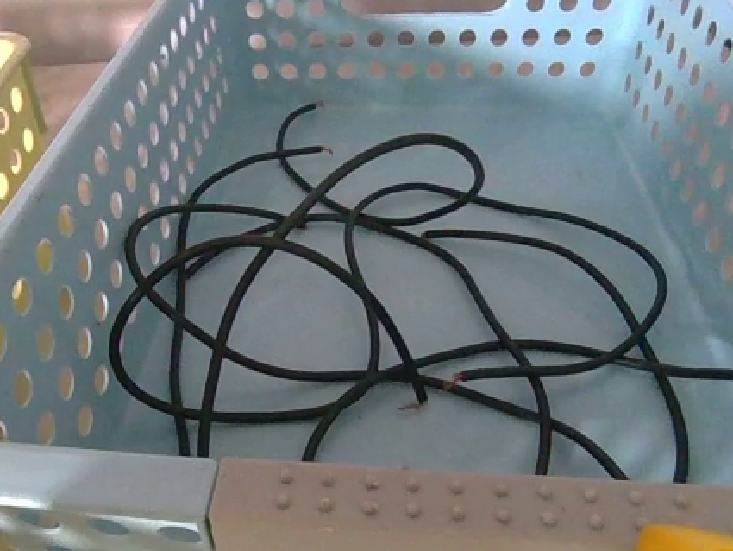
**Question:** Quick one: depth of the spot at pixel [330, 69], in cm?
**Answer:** Its depth is about 34.6 cm.

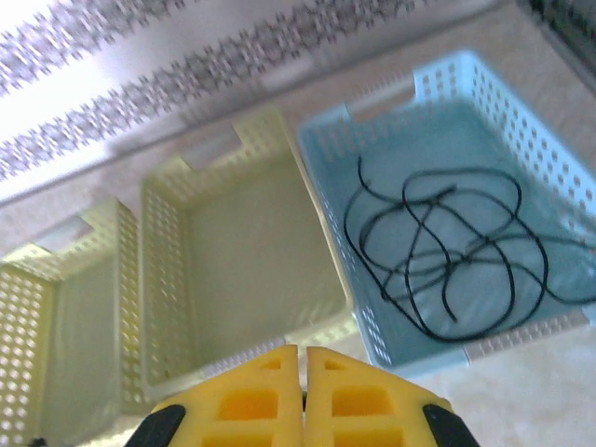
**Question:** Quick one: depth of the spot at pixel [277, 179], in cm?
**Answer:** Its depth is about 50.1 cm.

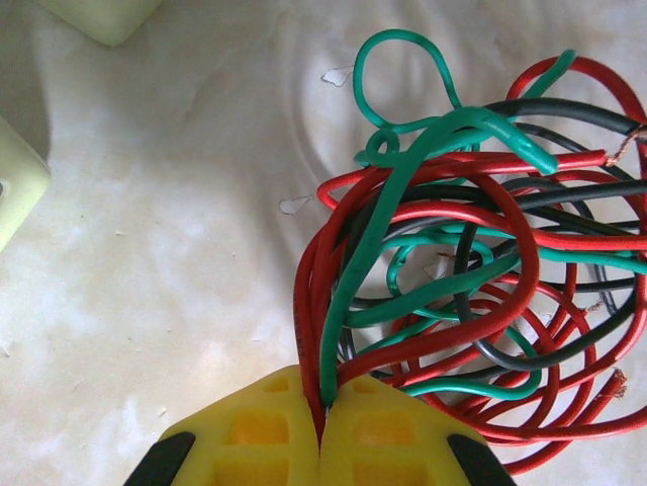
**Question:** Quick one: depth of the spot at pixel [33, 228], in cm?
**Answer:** Its depth is about 11.2 cm.

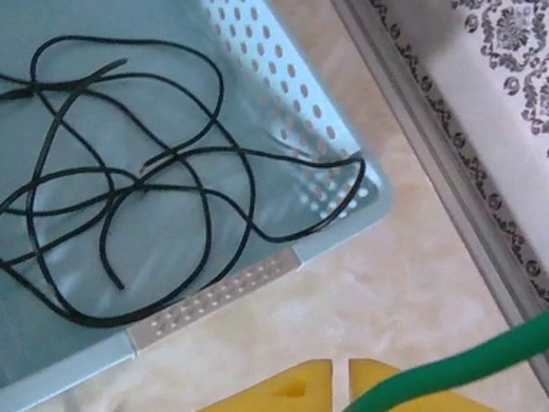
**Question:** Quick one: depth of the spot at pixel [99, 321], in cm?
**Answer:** Its depth is about 30.2 cm.

